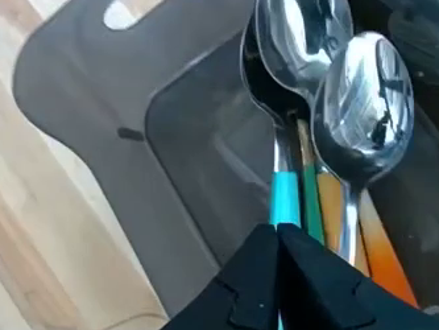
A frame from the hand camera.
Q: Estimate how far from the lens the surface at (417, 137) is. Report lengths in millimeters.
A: Approx. 194 mm.
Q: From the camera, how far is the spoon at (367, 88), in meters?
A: Approx. 0.150 m.
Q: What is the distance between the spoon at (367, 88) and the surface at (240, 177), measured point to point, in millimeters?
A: Approx. 89 mm.
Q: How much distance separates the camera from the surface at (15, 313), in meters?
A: Approx. 0.263 m.
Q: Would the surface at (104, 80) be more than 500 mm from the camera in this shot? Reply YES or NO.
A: NO.
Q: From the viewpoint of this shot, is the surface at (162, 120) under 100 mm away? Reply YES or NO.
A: NO.
